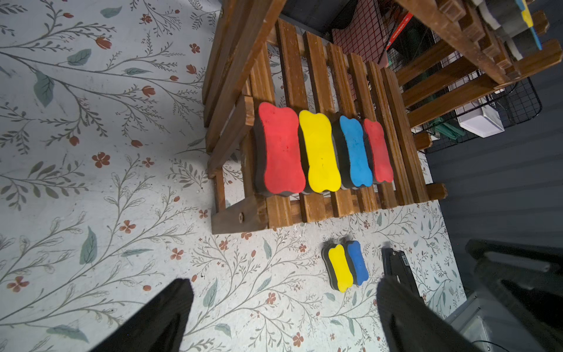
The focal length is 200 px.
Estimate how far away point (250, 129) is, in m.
0.16
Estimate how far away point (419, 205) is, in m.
0.56
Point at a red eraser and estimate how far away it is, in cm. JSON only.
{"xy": [382, 167], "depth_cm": 20.9}
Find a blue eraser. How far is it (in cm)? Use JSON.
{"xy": [356, 264], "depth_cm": 35.6}
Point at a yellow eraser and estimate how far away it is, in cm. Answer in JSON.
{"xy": [323, 177], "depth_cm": 16.9}
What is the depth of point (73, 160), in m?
0.22
